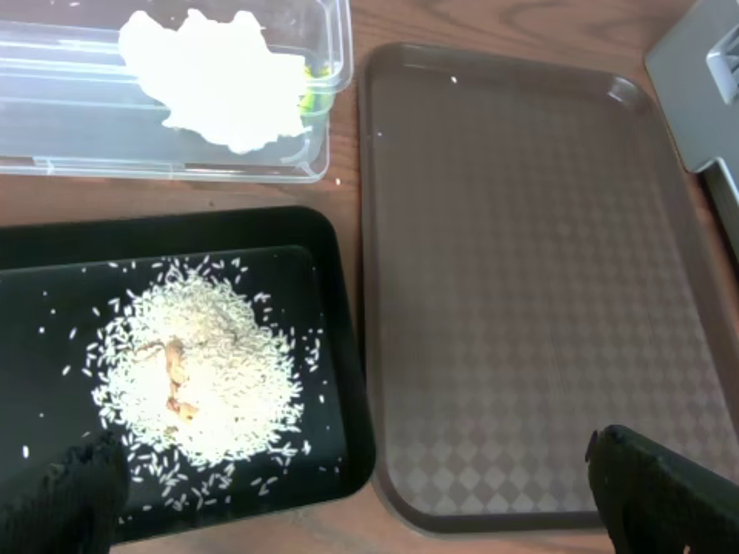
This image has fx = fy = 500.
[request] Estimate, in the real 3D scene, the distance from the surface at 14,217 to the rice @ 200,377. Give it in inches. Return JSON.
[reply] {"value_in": 6.9}
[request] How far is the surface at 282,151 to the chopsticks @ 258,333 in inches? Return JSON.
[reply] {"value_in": null}
